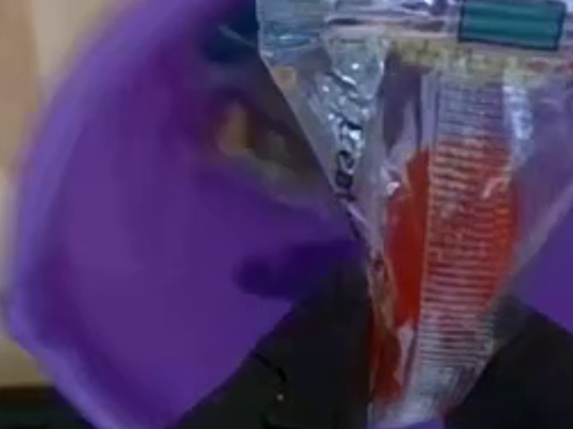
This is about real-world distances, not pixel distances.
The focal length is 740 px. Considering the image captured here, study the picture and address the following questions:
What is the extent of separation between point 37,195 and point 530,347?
0.347 feet

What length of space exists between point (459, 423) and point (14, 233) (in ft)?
0.33

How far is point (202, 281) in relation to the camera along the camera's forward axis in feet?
0.82

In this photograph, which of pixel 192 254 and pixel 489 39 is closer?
pixel 489 39

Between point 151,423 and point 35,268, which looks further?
point 151,423

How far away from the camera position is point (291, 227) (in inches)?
11.27

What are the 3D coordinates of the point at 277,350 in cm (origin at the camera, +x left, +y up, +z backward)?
(0.1, -1.4, -7.7)

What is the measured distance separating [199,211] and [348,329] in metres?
0.19

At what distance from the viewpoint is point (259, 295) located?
0.26m

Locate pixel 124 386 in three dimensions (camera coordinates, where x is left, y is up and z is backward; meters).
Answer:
(0.041, -0.044, -0.196)

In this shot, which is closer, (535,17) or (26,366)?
(535,17)

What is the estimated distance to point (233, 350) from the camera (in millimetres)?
239

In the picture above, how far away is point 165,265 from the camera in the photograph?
0.24m

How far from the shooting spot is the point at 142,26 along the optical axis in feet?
0.44

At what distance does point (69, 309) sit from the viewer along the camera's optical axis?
0.575 feet

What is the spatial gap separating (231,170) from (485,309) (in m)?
0.20

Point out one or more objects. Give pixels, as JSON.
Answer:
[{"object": "clear crinkly candy packet", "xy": [455, 122]}]

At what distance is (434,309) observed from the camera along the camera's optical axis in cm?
8.4
